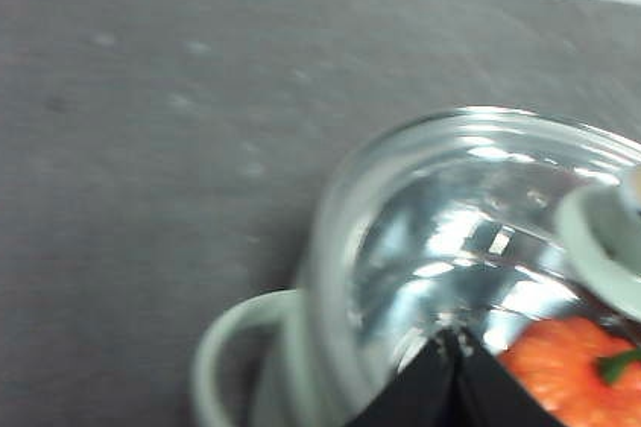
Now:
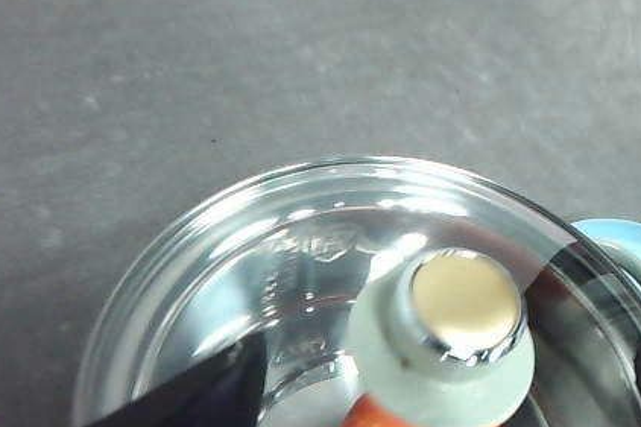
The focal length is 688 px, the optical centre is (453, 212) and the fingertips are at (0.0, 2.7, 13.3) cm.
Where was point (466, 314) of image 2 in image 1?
out of view
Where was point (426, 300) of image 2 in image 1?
out of view
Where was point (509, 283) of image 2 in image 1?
out of view
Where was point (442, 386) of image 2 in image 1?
[639, 279]
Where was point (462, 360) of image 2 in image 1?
out of view
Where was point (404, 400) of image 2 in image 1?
[607, 281]
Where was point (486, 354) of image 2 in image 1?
out of view
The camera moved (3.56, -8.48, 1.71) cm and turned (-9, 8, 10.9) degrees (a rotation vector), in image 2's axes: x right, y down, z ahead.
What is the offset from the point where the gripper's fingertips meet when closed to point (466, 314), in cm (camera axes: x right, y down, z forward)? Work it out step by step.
Match in image 1: out of view, so can't triangulate
Depth ≈ 23.1 cm
Right of the camera = (x - centre x) · depth / focal length = (466 - 453) · 23.1 / 688 = 0.4 cm
Down from the camera = (y - centre y) · depth / focal length = (314 - 212) · 23.1 / 688 = 3.4 cm
Offset = (right, down, depth) - fingertips = (0.4, 3.4, 23.1) - (0.0, 2.7, 13.3) = (0.4, 0.7, 9.8) cm
Would the fingertips close on that exact spot? no
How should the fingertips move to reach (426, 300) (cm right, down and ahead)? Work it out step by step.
Match in image 1: out of view, so can't triangulate
Depth ≈ 23.2 cm
Right of the camera = (x - centre x) · depth / focal length = (426 - 453) · 23.2 / 688 = -0.9 cm
Down from the camera = (y - centre y) · depth / focal length = (300 - 212) · 23.2 / 688 = 3.0 cm
Offset = (right, down, depth) - fingertips = (-0.9, 3.0, 23.2) - (0.0, 2.7, 13.3) = (-0.9, 0.3, 9.9) cm
Would the fingertips close on that exact spot? no
